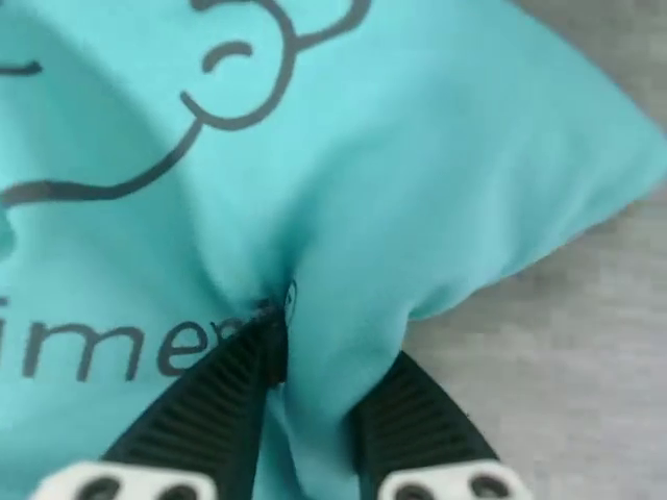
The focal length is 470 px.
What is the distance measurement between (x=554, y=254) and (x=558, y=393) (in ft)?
0.152

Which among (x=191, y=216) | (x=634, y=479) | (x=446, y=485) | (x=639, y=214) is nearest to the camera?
(x=446, y=485)

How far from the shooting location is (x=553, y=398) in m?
0.149

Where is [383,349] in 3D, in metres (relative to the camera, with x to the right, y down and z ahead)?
(0.009, 0.023, 0.108)

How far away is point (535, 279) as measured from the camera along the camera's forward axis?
136 mm

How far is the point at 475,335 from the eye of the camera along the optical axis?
5.46 inches

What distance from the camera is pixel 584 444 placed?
0.156 metres

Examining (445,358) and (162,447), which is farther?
(445,358)

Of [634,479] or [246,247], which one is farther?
[634,479]

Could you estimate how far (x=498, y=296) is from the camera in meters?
0.136

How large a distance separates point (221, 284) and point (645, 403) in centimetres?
14.1

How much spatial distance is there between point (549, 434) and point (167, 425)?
4.84 inches

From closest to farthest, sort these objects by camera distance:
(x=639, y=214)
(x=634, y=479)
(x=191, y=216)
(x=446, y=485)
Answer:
(x=446, y=485) < (x=191, y=216) < (x=639, y=214) < (x=634, y=479)

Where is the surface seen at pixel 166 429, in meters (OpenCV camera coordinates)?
(-0.032, 0.032, 0.085)

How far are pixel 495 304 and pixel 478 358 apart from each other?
0.69 inches

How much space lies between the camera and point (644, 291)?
141mm

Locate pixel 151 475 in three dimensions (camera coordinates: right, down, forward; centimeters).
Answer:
(-2.9, 3.4, 7.1)

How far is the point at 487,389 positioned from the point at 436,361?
2.0 cm

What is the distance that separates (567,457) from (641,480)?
0.032 meters

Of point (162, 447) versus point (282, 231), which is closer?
point (162, 447)

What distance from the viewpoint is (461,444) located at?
85 millimetres

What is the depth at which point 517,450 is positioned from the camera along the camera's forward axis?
0.504 feet

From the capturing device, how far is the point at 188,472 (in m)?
0.077
